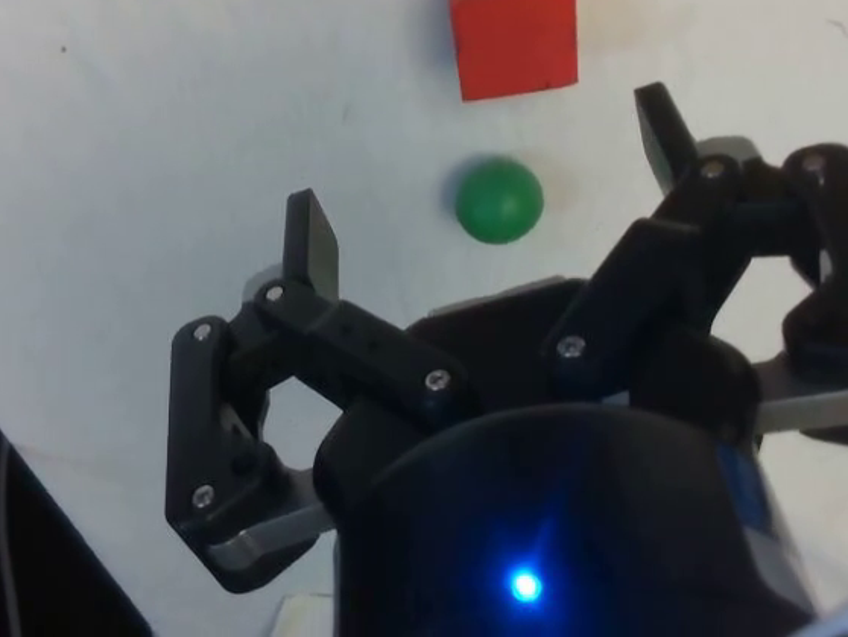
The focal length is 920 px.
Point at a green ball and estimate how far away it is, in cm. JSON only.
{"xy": [499, 196], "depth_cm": 44.9}
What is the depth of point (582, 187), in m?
0.484
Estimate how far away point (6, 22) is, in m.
0.441
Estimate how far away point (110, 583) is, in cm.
80.2
